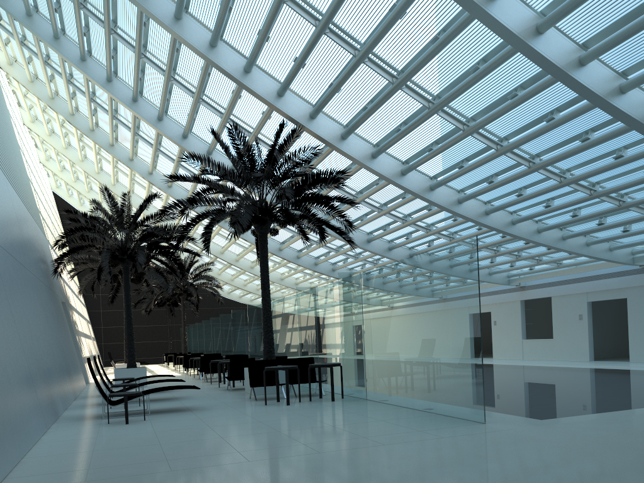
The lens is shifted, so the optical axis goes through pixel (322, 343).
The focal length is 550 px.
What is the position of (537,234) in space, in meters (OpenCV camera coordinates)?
(6.48, -3.27, 16.50)

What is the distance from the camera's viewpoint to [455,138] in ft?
41.1

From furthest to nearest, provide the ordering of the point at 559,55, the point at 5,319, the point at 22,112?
the point at 22,112 > the point at 559,55 > the point at 5,319

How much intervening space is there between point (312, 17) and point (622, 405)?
368 inches

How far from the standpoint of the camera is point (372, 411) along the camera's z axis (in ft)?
31.3

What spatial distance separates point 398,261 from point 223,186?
5.80 m

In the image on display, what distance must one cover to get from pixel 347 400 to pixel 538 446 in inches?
217

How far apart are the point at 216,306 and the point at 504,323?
25.3 metres

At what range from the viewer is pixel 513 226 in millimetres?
16194

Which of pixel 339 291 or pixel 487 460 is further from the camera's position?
pixel 339 291

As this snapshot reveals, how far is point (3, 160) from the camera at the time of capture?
14159mm

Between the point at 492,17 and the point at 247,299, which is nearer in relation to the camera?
the point at 492,17

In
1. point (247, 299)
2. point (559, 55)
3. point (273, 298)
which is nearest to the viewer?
point (559, 55)

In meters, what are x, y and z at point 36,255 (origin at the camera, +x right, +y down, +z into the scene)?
(-8.03, -2.49, 15.40)

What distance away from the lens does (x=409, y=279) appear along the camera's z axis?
9.51m

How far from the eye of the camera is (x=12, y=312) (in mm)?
8954

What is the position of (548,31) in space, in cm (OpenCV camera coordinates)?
(369, -509, 893)

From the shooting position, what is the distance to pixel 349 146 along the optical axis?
1439cm

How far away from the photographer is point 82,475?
5.65 meters

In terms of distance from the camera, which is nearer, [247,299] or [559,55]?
[559,55]

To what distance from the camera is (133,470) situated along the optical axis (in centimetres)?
580

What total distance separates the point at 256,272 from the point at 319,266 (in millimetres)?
6335

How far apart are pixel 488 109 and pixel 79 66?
13521 millimetres
